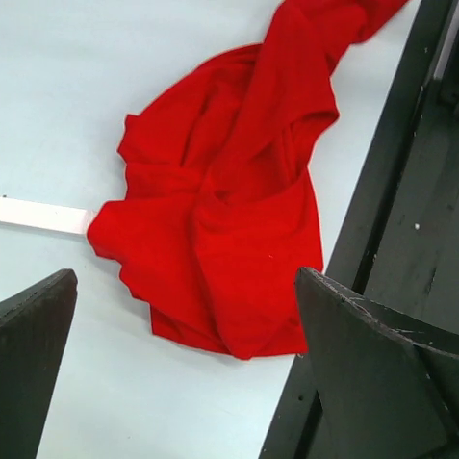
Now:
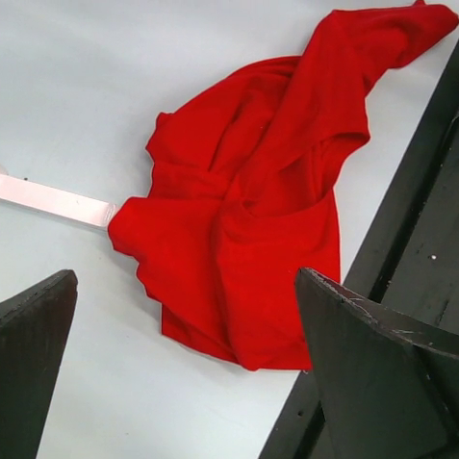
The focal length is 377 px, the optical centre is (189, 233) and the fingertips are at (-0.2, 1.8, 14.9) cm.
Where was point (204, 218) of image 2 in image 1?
[180, 213]
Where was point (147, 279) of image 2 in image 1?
[131, 280]
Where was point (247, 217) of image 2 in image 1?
[222, 207]
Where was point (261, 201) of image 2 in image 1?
[235, 189]
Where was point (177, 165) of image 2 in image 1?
[149, 165]
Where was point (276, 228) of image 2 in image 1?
[253, 214]
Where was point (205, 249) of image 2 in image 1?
[184, 244]
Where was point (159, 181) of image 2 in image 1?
[133, 182]
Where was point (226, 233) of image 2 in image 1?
[202, 225]
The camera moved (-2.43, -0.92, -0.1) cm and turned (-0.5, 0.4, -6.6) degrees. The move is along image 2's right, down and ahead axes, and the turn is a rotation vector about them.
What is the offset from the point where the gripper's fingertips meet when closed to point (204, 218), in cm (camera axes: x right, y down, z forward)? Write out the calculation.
Match in image 1: (180, 213)
Lens distortion: small
Corrected for the turn = (180, 213) rotated by (0.5, -0.4, 6.6) degrees = (180, 209)
Shift in x = 180 − 204 = -24 px
Pixels from centre = 180 − 189 = -9 px
Depth = (focal length × move right − pixels from centre × move ahead) ÷ shift = (377 × (-2.43) − (-9) × (-0.1)) ÷ (-24) = (-916.11 − 0.9) ÷ (-24) = -917.01 ÷ (-24) = 38.2 cm
Right of the camera = (x − centre x) × depth ÷ focal length = (204 − 189) × 38.2 ÷ 377 = 1.5 cm
Down from the camera = (y − centre y) × depth ÷ focal length = (218 − 233) × 38.2 ÷ 377 = -1.5 cm
From the fingertips = (right, down, depth) − fingertips = (1.5, -1.5, 38.2) − (-0.2, 1.8, 14.9) = (1.7, -3.3, 23.3) cm
Between the fingers? no
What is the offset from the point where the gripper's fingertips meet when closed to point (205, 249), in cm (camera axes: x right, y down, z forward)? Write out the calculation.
Match in image 1: (184, 244)
Lens distortion: small
Corrected for the turn = (184, 244) rotated by (0.5, -0.4, 6.6) degrees = (180, 240)
Shift in x = 180 − 205 = -25 px
Pixels from centre = 180 − 189 = -9 px
Depth = (focal length × move right − pixels from centre × move ahead) ÷ shift = (377 × (-2.43) − (-9) × (-0.1)) ÷ (-25) = (-916.11 − 0.9) ÷ (-25) = -917.01 ÷ (-25) = 36.7 cm
Right of the camera = (x − centre x) × depth ÷ focal length = (205 − 189) × 36.7 ÷ 377 = 1.6 cm
Down from the camera = (y − centre y) × depth ÷ focal length = (249 − 233) × 36.7 ÷ 377 = 1.6 cm
From the fingertips = (right, down, depth) − fingertips = (1.6, 1.6, 36.7) − (-0.2, 1.8, 14.9) = (1.8, -0.2, 21.8) cm
Between the fingers? no
